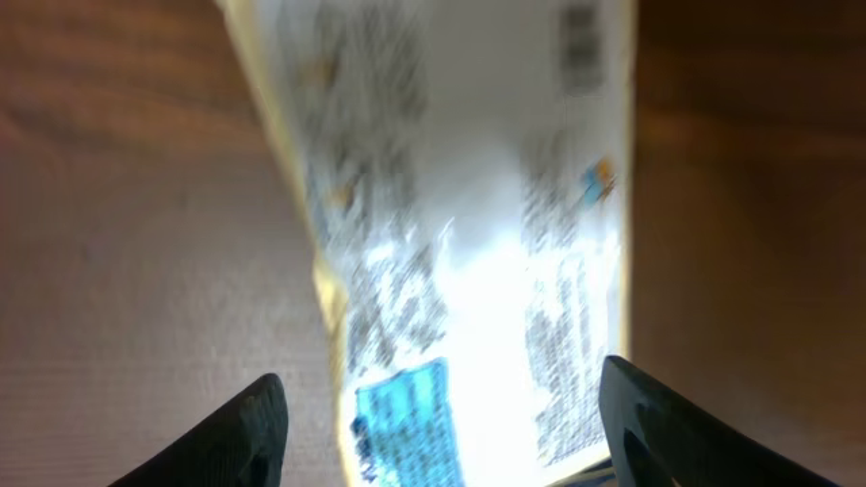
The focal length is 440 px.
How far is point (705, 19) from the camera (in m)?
0.167
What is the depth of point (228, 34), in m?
0.145
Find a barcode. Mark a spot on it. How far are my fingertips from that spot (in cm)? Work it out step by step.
Where the fingertips would meet: pixel (428, 402), depth ≈ 9.5 cm
Barcode: pixel (573, 41), depth ≈ 16.2 cm
Ahead = object depth - fingertip depth = 16.2 - 9.5 = 6.7 cm
Right of the fingertips ≈ 5.4 cm
Down from the fingertips ≈ -10.9 cm
Straight-line distance = √(ahead² + right² + down²) = √(6.7² + 5.4² + (-10.9)²) = 13.9 cm
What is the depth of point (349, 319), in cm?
17.7
